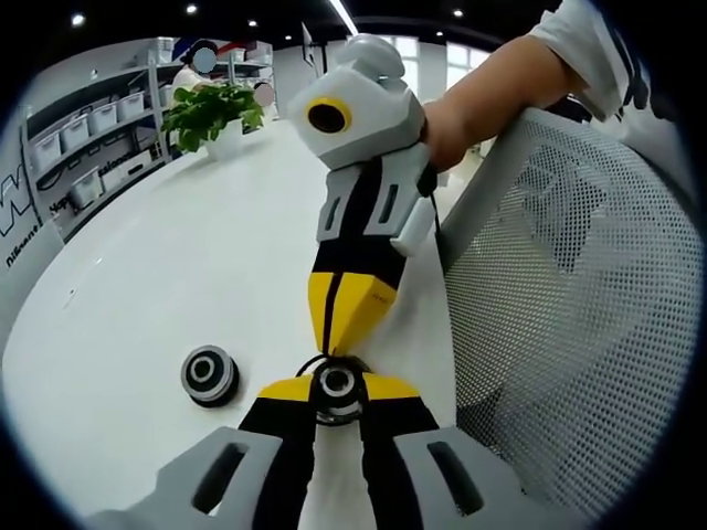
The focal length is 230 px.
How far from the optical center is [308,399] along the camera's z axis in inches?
3.31

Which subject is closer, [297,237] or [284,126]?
[297,237]

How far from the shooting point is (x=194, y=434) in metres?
0.101

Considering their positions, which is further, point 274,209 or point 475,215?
point 274,209

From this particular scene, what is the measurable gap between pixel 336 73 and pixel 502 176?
187 mm

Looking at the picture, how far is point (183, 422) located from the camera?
4.17 inches

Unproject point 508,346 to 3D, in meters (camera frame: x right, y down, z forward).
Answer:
(0.123, 0.060, 0.145)

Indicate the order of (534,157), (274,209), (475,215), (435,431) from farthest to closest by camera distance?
(274,209) > (475,215) > (534,157) > (435,431)

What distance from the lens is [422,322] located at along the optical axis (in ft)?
0.564

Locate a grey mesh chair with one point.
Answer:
(574, 309)

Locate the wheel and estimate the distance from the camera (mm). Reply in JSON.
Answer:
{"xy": [337, 387], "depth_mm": 124}

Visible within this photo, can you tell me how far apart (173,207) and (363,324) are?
479mm

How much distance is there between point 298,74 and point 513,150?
199.16 inches

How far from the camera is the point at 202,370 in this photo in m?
0.121

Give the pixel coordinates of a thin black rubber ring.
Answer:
[313, 361]

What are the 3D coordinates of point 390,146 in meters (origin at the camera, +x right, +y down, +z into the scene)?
(0.025, -0.075, 0.128)

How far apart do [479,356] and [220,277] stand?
0.252 m

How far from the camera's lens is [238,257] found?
0.772 feet

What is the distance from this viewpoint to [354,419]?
0.113 meters

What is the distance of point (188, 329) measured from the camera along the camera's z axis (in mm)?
166
